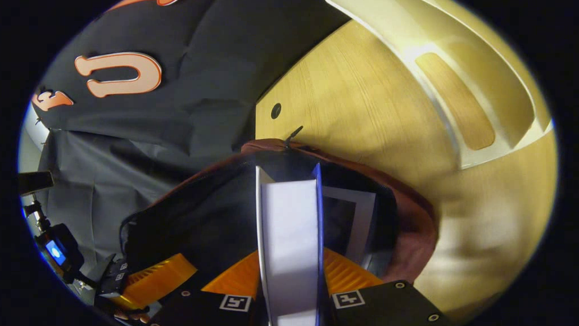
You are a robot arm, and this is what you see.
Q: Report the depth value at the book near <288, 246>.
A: 0.105 m
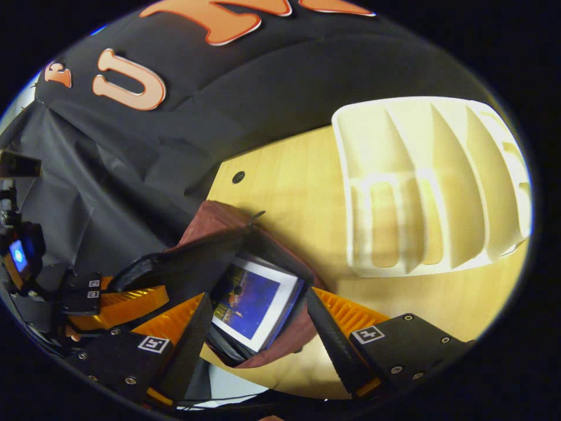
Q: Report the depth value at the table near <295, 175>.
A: 0.459 m
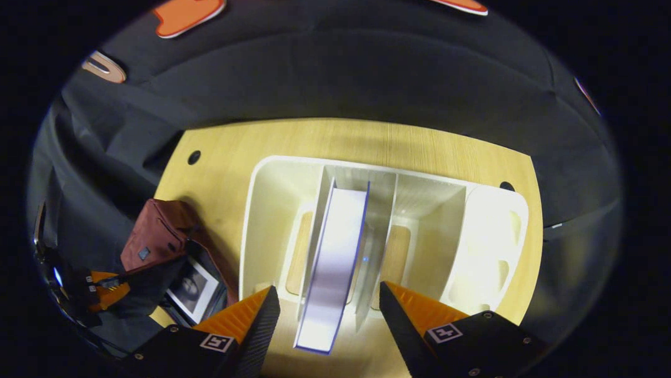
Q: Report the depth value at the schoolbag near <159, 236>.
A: 0.307 m
